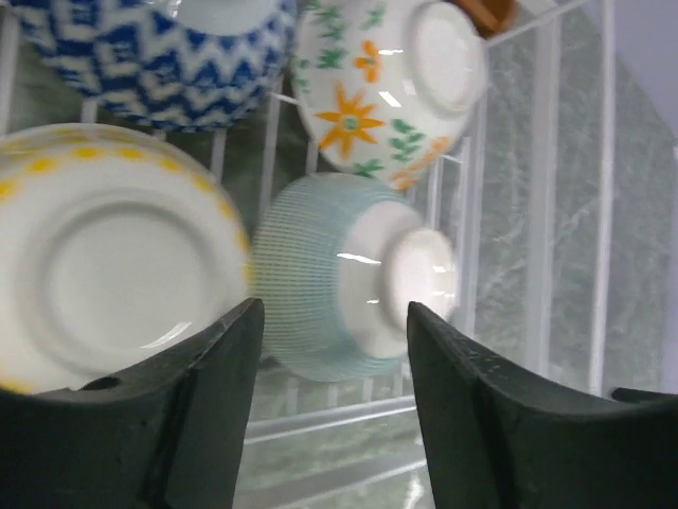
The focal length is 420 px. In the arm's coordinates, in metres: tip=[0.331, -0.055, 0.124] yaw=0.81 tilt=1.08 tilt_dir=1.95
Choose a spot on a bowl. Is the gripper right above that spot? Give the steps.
Bowl: at (189, 66)
Going straight down, the gripper lands at: (288, 304)
Gap right in the picture ≈ -0.048 m
Gap up in the picture ≈ 0.087 m
Picture right, in the arm's axes = (cos(yaw), sin(yaw)) = (cos(0.81), sin(0.81)) = (0.689, 0.724)
Picture up, in the arm's axes = (-sin(yaw), cos(yaw)) = (-0.724, 0.689)
Move = gap right * picture right + gap up * picture up = -0.048 * (0.689, 0.724) + 0.087 * (-0.724, 0.689) = (-0.096, 0.025) m
Goal = tip + move = (0.331, -0.055) + (-0.096, 0.025) = (0.235, -0.030) m
Distance to move = sqrt((-0.096)^2 + 0.025^2) = 0.099 m
Lined up (within 0.02 m)? 0.099 >= 0.02, so no
